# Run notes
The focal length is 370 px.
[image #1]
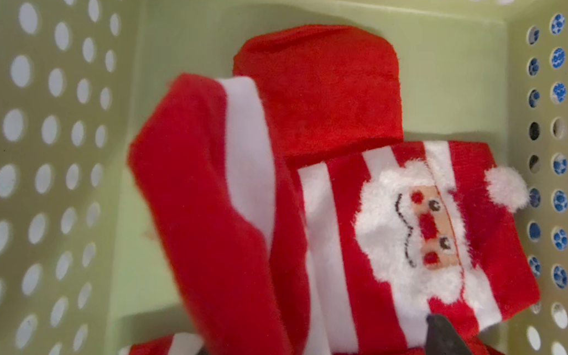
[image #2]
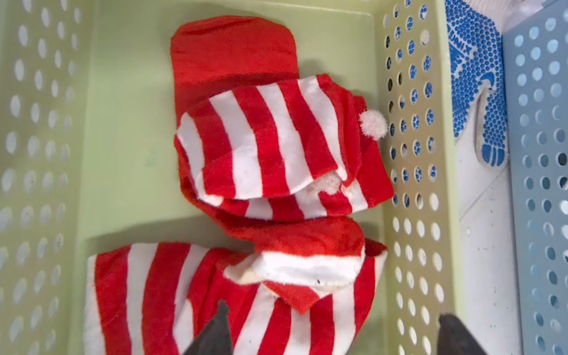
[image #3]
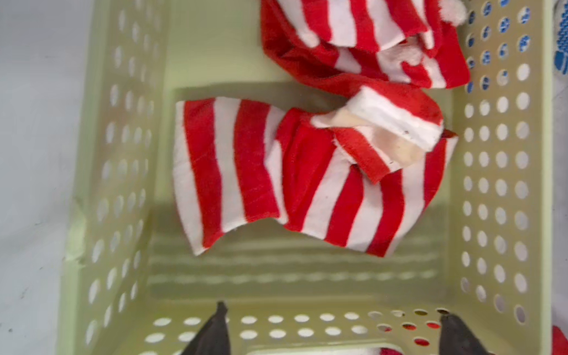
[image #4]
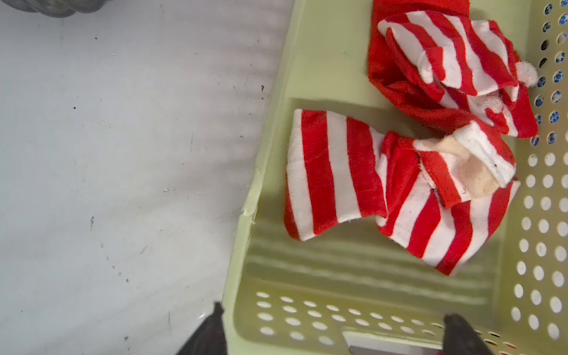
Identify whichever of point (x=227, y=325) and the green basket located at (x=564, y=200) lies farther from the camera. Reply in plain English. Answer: For point (x=227, y=325) versus the green basket located at (x=564, y=200), the deeper object is the green basket located at (x=564, y=200).
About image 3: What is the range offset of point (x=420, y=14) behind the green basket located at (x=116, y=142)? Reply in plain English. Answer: The difference in camera distance, point (x=420, y=14) minus the green basket located at (x=116, y=142), is 1.0 in.
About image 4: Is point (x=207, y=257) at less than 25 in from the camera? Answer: Yes.
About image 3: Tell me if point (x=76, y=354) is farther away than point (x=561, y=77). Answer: No.
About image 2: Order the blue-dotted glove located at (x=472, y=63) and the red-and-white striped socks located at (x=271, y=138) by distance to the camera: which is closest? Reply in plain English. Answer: Looking at the blue-dotted glove located at (x=472, y=63) and the red-and-white striped socks located at (x=271, y=138), what sits nearer the lens is the red-and-white striped socks.
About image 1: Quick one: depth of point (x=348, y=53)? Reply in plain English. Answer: The depth at point (x=348, y=53) is 6.7 in.
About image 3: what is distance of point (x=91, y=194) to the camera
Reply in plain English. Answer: From where the picture was taken, point (x=91, y=194) is about 6.1 in away.
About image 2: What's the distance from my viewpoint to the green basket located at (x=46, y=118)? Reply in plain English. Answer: In camera coordinates, the green basket located at (x=46, y=118) has a depth of 7.9 in.
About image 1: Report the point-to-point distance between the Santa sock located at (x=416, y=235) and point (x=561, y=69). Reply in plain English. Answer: A string stretched from the Santa sock located at (x=416, y=235) to point (x=561, y=69) would measure 3.7 in.
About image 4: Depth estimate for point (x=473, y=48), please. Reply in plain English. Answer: Looking through the camera, point (x=473, y=48) is about 9.5 in away.
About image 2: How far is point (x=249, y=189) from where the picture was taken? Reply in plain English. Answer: The range from the camera to point (x=249, y=189) is 7.7 in.
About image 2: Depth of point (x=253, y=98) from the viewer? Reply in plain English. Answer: Along the camera's viewing axis, point (x=253, y=98) is 9.1 in out.
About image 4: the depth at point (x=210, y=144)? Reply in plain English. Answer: In camera coordinates, point (x=210, y=144) has a depth of 10.1 in.
